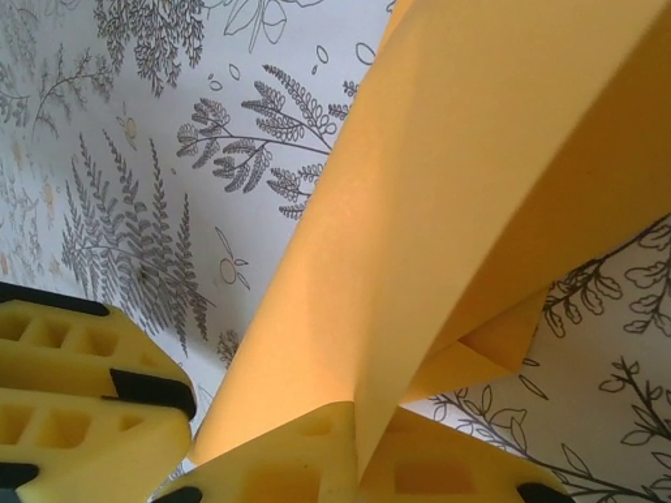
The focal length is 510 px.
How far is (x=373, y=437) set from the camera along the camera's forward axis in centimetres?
7.5

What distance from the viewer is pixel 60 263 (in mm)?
291

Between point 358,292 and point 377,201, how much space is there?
0.052 feet

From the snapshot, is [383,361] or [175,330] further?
[175,330]

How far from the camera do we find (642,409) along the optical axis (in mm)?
75

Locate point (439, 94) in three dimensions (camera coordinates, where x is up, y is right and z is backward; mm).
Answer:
(19, 13, -61)

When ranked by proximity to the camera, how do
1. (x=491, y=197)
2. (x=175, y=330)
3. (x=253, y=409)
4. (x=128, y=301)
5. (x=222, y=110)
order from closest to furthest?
(x=491, y=197)
(x=253, y=409)
(x=222, y=110)
(x=175, y=330)
(x=128, y=301)

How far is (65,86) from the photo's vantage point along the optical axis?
23.0cm

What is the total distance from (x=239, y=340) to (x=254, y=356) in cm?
5.4

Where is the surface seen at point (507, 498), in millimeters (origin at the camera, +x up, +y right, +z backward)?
(-30, 21, -62)

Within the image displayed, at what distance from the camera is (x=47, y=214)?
0.290 metres

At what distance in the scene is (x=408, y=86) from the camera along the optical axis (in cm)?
6.3

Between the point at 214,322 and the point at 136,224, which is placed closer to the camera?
the point at 214,322

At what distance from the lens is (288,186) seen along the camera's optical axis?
0.415ft

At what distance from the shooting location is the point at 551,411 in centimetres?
8.6

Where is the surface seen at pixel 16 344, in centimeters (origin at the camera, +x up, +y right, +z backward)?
(-2.5, -8.6, -13.9)

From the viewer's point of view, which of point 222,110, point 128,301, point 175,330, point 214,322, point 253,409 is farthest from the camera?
point 128,301

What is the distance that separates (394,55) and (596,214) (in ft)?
0.111

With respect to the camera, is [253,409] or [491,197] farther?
[253,409]

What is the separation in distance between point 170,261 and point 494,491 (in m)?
0.147

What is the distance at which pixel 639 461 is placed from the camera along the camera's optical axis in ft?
0.252

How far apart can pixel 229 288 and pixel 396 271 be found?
0.312ft

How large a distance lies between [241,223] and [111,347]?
5.5 cm
